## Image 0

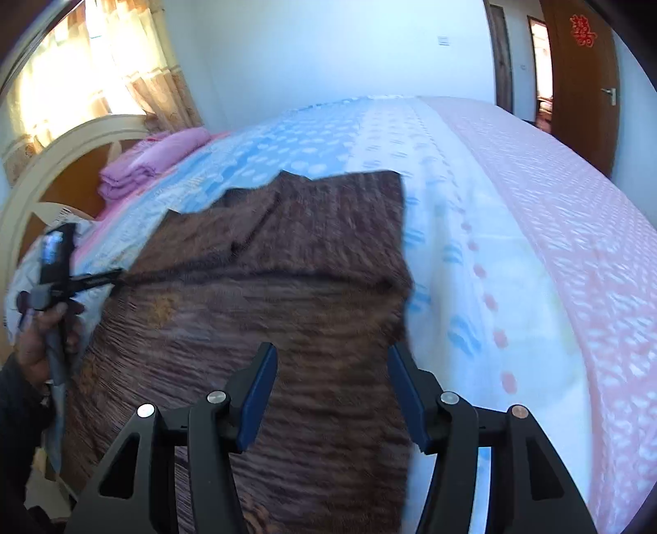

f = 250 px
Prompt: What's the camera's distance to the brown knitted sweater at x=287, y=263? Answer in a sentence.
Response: The distance from the camera to the brown knitted sweater at x=287, y=263 is 226 millimeters.

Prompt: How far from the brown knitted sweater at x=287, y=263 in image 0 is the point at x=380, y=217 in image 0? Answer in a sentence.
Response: The Euclidean distance from the point at x=380, y=217 in image 0 to the brown knitted sweater at x=287, y=263 in image 0 measures 103 millimeters.

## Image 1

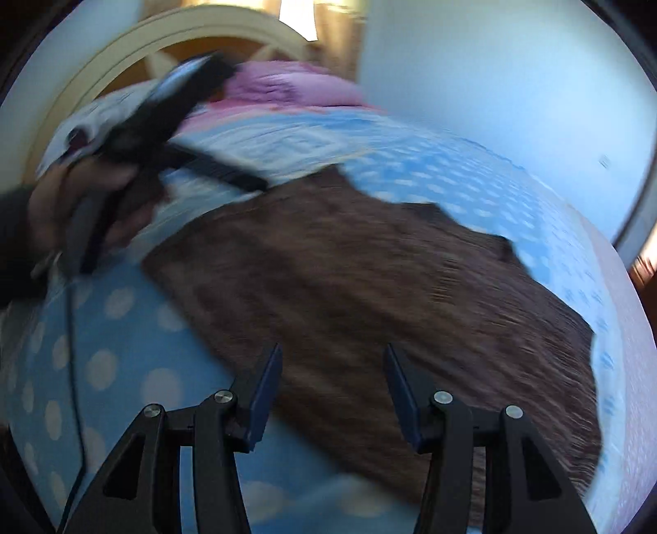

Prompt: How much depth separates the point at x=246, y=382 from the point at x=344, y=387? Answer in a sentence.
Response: The depth of the point at x=344, y=387 exceeds that of the point at x=246, y=382 by 52 millimeters.

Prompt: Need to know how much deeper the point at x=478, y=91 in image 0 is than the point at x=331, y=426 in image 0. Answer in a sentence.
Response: The additional distance from the camera to the point at x=478, y=91 in image 0, beyond the point at x=331, y=426 in image 0, is 1246 millimeters.

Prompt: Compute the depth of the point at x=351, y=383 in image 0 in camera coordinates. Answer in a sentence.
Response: The distance between the lens and the point at x=351, y=383 in image 0 is 141 millimeters.

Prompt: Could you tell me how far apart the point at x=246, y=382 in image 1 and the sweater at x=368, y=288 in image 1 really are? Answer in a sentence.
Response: The point at x=246, y=382 in image 1 and the sweater at x=368, y=288 in image 1 are 127 millimeters apart.

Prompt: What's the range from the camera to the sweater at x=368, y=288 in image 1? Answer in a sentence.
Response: From the lens, the sweater at x=368, y=288 in image 1 is about 189 millimeters away.

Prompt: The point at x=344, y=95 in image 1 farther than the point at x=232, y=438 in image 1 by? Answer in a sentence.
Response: From the camera, the point at x=344, y=95 in image 1 is more distant than the point at x=232, y=438 in image 1 by 876 millimeters.

